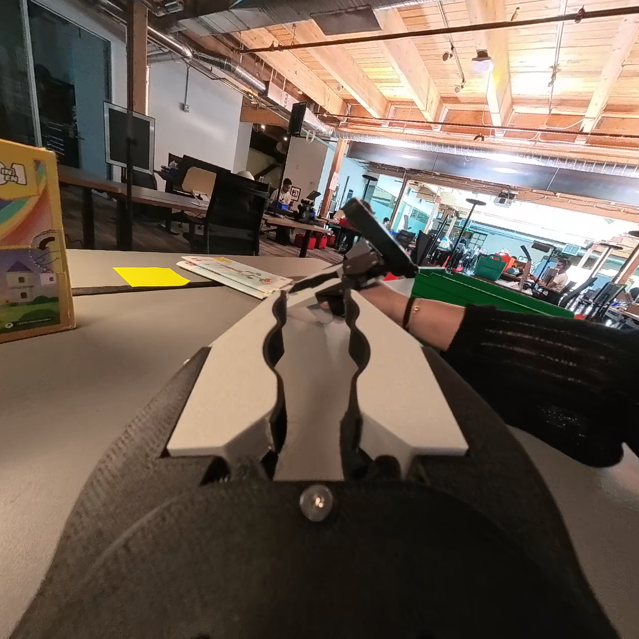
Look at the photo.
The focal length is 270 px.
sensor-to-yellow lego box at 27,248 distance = 20 centimeters.
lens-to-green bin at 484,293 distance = 47 centimeters.
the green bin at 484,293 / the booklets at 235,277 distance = 44 centimeters.
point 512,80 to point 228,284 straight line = 562 centimeters.
